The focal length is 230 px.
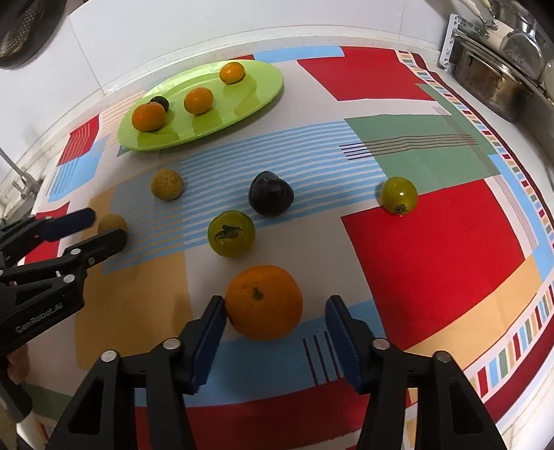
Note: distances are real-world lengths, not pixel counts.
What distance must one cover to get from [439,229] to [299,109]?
0.181m

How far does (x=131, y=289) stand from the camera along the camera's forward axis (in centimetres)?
13.8

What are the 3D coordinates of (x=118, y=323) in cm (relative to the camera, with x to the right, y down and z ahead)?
(-11.7, 7.0, 12.5)

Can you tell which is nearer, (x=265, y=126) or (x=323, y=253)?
(x=323, y=253)

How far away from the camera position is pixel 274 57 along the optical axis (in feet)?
0.973

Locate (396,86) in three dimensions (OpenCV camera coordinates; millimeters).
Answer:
(174, -207, 253)

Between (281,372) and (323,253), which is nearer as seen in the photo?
(281,372)

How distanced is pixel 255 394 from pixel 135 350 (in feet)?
0.288

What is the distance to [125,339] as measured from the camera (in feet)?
0.389

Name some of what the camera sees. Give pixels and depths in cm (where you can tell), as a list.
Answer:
- small green fruit [398, 195]: 13.5 cm
- dark plum [271, 193]: 14.0 cm
- green plate [265, 86]: 22.9 cm
- sink tap [30, 182]

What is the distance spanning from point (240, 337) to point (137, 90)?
405 millimetres

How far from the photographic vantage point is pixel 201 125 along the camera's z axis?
212 millimetres

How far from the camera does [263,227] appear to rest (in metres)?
0.154

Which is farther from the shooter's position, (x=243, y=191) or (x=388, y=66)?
(x=388, y=66)

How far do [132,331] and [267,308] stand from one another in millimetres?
108

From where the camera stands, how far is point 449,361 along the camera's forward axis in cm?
5.3

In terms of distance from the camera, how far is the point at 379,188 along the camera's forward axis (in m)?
0.164

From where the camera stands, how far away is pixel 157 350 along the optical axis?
2.53 inches
